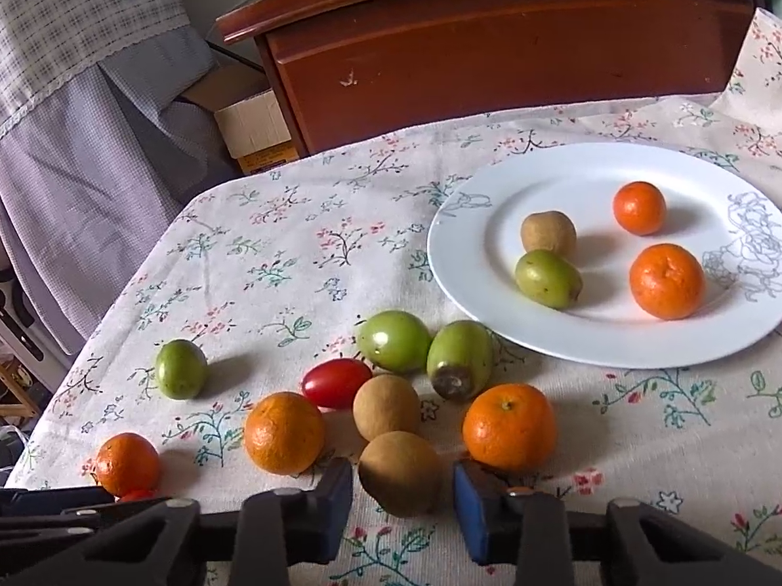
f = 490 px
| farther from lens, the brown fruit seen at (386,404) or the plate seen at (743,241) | the plate |
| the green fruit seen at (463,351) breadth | 2.6 centimetres |
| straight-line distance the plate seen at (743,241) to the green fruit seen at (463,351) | 16.9 centimetres |
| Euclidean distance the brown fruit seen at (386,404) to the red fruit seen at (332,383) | 3.4 centimetres |
